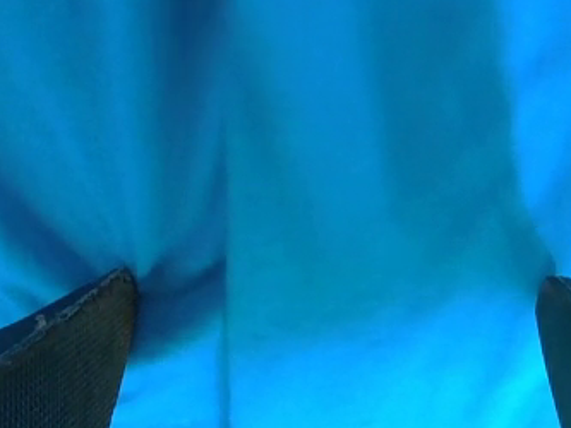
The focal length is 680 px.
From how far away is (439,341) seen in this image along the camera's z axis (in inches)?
6.30

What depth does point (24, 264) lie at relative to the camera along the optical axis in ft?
0.48

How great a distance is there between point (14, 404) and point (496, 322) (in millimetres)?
106

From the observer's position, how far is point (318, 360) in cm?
16.2

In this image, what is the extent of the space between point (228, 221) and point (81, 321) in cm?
3.4

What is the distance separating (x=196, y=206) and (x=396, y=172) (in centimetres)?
4.1

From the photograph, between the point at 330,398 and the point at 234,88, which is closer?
the point at 234,88

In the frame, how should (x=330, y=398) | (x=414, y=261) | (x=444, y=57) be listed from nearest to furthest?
(x=444, y=57), (x=414, y=261), (x=330, y=398)

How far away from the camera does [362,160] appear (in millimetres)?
135

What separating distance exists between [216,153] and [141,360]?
5.8 cm

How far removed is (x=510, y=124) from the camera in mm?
130

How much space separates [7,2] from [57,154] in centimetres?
3.0

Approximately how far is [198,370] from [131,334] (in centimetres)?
2.0

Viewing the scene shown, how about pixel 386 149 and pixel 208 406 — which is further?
pixel 208 406

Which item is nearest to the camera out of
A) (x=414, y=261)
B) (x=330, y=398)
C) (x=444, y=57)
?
(x=444, y=57)

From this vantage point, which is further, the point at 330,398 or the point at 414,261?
the point at 330,398

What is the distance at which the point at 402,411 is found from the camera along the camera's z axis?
172mm

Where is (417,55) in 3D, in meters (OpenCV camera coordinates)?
(0.025, -0.030, 0.124)

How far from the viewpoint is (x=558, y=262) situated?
148 mm

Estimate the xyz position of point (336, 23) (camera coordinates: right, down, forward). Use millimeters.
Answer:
(9, -34, 120)

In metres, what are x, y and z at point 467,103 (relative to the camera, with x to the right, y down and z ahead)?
(0.036, -0.022, 0.129)

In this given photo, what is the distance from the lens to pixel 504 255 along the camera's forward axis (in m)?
0.15

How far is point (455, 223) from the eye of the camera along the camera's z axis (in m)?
0.14
